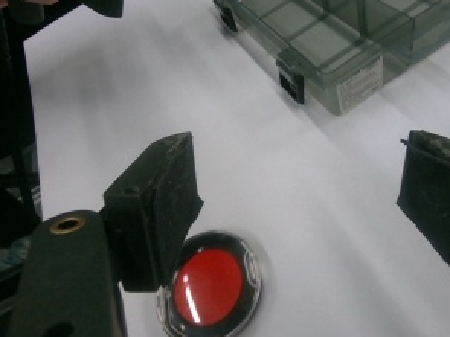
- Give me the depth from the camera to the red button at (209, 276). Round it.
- about 18 centimetres
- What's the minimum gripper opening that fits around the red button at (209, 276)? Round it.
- about 4 centimetres
